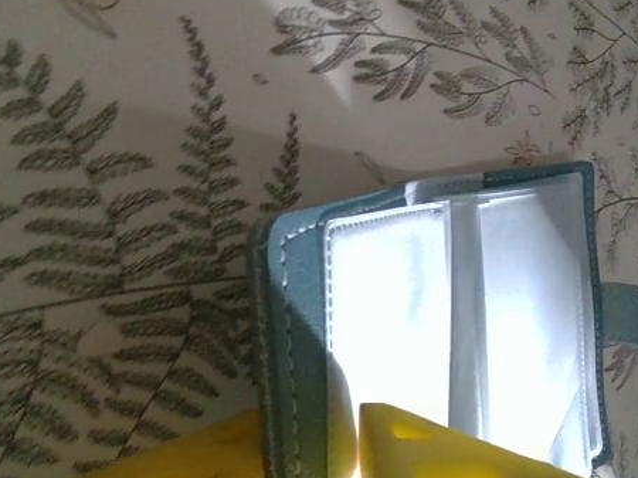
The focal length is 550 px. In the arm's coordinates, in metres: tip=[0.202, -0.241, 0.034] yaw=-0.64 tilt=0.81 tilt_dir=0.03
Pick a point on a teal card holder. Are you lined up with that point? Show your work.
Teal card holder: at (416, 302)
Going straight down, the gripper lands at: (318, 432)
Offset right in the picture ≈ 0.038 m
Offset up in the picture ≈ 0.017 m
Picture right, in the arm's axes = (cos(yaw), sin(yaw)) = (cos(-0.64), sin(-0.64)) = (0.802, -0.597)
Picture up, in the arm's axes = (-sin(yaw), cos(yaw)) = (0.597, 0.802)
Move = offset right × picture right + offset up × picture up = 0.038 × (0.802, -0.597) + 0.017 × (0.597, 0.802) = (0.041, -0.009) m
Target = tip + move = (0.202, -0.241) + (0.041, -0.009) = (0.243, -0.250) m
Length of the move = √(0.041² + (-0.009)²) = 0.042 m
Lined up (within 0.02 m)? 0.042 ≥ 0.02, so no
